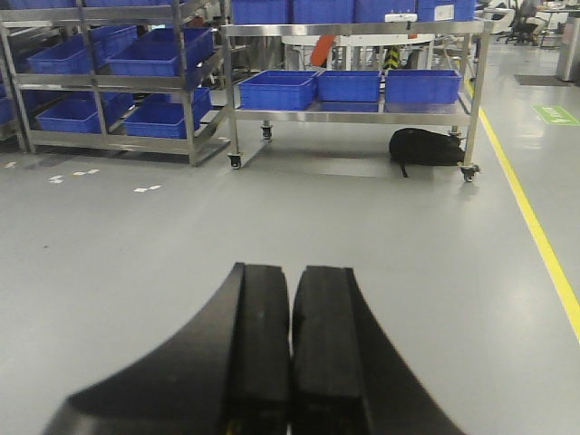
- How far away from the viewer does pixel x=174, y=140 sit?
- About 9.2ft from the camera.
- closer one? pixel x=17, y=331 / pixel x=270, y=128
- pixel x=17, y=331
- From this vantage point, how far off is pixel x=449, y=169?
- 8.7ft or so.
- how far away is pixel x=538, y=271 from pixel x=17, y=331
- Somewhere around 6.1ft.
